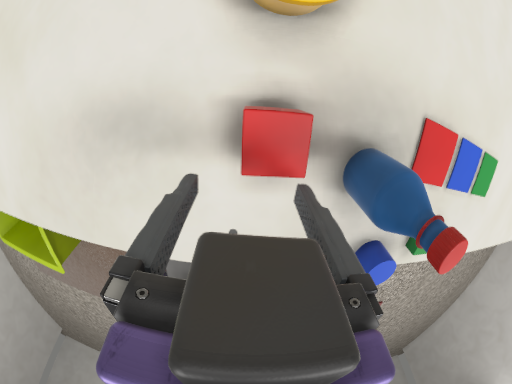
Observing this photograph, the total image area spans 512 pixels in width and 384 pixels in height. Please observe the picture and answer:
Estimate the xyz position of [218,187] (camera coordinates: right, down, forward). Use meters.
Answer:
(-0.045, -0.005, 0.245)

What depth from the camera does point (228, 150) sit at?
0.225 meters

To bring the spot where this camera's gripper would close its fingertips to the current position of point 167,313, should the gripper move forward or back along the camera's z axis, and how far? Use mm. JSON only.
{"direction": "back", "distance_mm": 122}

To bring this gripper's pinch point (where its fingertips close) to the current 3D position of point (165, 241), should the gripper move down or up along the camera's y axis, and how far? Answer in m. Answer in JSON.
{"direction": "down", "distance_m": 0.027}

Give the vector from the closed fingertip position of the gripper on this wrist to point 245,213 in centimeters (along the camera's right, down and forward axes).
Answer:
(-0.6, 3.1, 9.4)

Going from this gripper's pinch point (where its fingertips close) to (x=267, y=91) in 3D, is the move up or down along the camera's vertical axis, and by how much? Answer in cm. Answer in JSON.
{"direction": "up", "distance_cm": 10.1}

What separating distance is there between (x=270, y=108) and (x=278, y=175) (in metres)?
0.063

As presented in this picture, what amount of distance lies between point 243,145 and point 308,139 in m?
0.057

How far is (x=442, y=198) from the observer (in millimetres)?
268

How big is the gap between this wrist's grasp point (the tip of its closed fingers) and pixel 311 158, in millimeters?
102

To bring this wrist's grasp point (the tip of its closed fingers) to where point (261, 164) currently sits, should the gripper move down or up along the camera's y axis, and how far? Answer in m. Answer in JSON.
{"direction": "up", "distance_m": 0.021}

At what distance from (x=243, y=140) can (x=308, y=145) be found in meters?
0.057

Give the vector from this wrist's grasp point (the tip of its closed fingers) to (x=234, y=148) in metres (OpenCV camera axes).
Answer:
(-0.017, -0.045, 0.056)

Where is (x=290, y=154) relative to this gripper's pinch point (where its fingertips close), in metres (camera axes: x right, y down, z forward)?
(0.037, -0.030, 0.009)

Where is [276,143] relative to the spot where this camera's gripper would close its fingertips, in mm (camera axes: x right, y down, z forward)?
(25, -38, 5)

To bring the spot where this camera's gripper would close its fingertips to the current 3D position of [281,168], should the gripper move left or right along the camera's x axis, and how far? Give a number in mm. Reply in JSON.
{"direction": "right", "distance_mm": 30}

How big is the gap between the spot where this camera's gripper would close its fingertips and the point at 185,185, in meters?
0.051

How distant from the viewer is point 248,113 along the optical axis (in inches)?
6.33

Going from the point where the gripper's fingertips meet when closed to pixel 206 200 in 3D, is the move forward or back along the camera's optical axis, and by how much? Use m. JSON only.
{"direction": "forward", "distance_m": 0.084}

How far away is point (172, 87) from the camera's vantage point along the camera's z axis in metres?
0.190
